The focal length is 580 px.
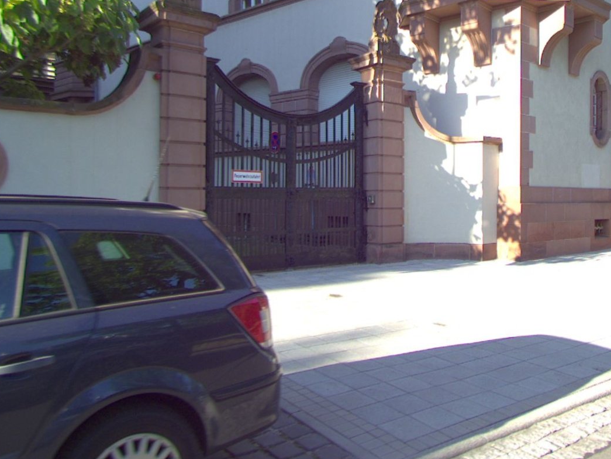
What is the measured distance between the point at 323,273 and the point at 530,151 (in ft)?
16.8

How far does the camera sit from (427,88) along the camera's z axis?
1311cm

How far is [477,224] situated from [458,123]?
7.66 ft

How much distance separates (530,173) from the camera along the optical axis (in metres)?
11.7

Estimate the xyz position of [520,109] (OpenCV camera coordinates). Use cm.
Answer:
(446, -237, 1150)

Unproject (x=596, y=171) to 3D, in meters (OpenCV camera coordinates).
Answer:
(7.09, -1.34, 13.44)

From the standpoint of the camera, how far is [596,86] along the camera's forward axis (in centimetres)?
1386

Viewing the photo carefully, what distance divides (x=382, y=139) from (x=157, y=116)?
14.4 ft

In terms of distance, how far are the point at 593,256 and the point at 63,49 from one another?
10950 millimetres

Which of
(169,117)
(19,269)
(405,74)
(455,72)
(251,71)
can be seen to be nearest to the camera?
(19,269)

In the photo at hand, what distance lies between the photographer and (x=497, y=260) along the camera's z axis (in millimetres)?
11735

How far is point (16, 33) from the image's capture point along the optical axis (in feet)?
21.2

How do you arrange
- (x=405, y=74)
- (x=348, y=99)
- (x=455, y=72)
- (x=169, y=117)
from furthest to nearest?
(x=405, y=74)
(x=455, y=72)
(x=348, y=99)
(x=169, y=117)

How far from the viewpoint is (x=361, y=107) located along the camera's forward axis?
1129cm

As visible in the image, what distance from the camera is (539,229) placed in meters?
11.9

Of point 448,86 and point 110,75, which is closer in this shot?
point 110,75

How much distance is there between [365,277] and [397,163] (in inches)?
104

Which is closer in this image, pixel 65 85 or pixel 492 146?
pixel 492 146

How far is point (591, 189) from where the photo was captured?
1332cm

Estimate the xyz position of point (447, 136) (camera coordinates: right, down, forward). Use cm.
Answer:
(323, -202, 1276)

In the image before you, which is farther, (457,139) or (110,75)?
(457,139)

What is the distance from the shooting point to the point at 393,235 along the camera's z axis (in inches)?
454

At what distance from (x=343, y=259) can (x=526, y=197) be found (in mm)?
4039
